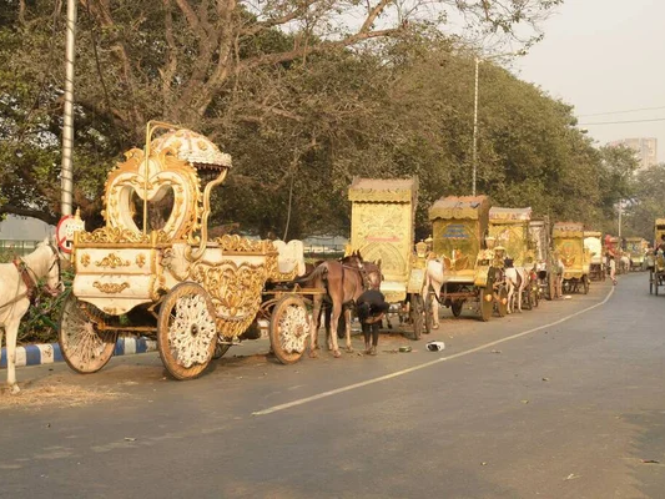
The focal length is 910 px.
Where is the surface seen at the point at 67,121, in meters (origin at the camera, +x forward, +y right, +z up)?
(16.20, -4.68, 2.26)

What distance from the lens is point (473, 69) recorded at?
154 ft

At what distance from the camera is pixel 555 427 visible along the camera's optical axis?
27.9 feet

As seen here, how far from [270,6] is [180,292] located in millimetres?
14156

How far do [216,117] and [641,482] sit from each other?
60.4ft

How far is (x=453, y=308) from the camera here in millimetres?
23715

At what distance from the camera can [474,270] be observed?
22.7 metres

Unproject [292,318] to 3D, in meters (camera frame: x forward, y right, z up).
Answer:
(13.17, -0.57, -1.00)

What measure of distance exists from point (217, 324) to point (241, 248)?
1.21m

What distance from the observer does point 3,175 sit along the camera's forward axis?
21391 millimetres

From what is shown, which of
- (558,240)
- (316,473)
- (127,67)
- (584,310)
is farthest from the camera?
(558,240)

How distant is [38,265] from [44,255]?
0.15 meters

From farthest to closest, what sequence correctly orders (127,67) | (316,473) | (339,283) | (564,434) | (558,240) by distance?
(558,240)
(127,67)
(339,283)
(564,434)
(316,473)

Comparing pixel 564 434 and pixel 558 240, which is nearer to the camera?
pixel 564 434

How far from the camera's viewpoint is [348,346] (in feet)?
49.2

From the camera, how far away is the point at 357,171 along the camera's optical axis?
2437 centimetres

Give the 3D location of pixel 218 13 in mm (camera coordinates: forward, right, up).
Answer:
(22705, -2817, 5867)

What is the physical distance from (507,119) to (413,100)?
82.2 ft

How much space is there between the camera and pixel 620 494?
6168 millimetres

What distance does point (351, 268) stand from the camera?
1490cm

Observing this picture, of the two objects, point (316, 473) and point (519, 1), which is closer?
point (316, 473)

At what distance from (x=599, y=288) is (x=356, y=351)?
3127 centimetres

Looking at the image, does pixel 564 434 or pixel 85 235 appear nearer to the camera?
pixel 564 434
